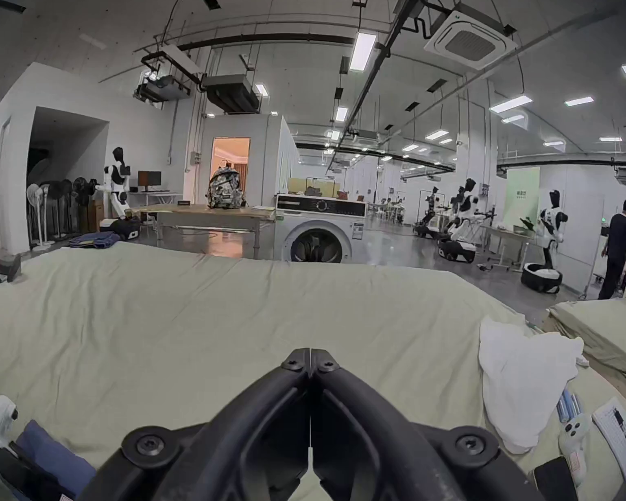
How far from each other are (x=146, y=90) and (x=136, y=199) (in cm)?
277.7

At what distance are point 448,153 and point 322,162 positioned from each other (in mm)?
4613

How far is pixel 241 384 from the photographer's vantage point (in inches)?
12.71

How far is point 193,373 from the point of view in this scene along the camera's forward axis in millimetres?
320

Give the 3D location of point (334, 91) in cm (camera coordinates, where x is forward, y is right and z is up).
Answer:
(698.0, 77.3, 566.2)

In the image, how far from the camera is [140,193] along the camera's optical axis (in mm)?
4348

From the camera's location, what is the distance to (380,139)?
7.594 metres

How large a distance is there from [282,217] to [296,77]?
790.5 cm

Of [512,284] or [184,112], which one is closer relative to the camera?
[512,284]

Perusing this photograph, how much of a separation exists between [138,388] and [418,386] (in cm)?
46.8

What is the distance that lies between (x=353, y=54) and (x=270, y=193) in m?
4.214

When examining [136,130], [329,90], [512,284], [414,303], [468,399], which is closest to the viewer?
[468,399]

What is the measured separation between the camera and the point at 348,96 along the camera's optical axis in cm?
737.0

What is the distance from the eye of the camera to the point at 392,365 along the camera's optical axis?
1.287 feet

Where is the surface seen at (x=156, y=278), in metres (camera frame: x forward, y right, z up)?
(0.649, -0.517, -0.094)

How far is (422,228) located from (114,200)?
7266 mm

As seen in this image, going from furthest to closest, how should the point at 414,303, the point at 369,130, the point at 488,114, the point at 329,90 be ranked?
the point at 369,130 → the point at 329,90 → the point at 488,114 → the point at 414,303

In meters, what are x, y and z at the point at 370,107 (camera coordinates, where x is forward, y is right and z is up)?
(7.518, 2.204, 5.409)

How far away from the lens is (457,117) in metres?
5.833

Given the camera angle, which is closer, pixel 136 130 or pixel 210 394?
pixel 210 394

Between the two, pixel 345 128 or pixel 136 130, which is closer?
pixel 136 130

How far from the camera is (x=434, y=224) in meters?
6.334

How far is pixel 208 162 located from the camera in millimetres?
6038
